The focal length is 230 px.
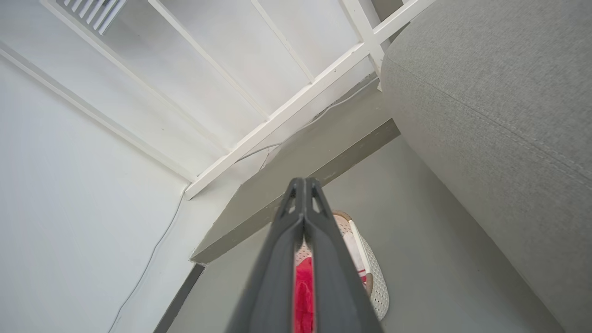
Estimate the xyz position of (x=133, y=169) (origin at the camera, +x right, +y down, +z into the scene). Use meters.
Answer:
(-0.567, 0.016, 0.783)

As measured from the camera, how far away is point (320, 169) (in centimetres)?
73.6

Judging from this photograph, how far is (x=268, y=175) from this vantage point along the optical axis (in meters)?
0.936

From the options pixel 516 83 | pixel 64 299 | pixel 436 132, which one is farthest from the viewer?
pixel 64 299

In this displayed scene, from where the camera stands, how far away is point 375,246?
1.733 feet

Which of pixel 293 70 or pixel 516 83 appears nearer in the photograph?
pixel 516 83

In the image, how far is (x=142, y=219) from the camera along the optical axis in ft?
2.635

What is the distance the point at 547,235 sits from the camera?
0.562 feet

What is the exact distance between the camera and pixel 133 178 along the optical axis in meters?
0.783

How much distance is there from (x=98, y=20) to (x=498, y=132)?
0.960 metres

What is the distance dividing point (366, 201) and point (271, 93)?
61.1 centimetres

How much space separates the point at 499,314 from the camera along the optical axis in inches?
12.92

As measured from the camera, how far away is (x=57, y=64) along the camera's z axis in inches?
25.43

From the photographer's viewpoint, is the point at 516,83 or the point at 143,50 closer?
the point at 516,83

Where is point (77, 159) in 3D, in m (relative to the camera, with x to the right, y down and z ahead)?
(-0.685, -0.016, 0.686)

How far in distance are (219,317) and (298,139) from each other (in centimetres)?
69.5

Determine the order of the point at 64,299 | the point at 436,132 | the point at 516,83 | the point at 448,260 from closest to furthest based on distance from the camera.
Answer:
the point at 516,83 → the point at 436,132 → the point at 448,260 → the point at 64,299

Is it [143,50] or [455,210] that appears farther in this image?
[143,50]

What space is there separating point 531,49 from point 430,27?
6.62 inches

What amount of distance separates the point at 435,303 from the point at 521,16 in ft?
1.427

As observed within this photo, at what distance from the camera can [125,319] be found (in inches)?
30.43

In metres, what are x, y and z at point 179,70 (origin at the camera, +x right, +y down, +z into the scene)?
(-0.442, -0.361, 0.855)

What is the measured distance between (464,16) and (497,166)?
0.685ft
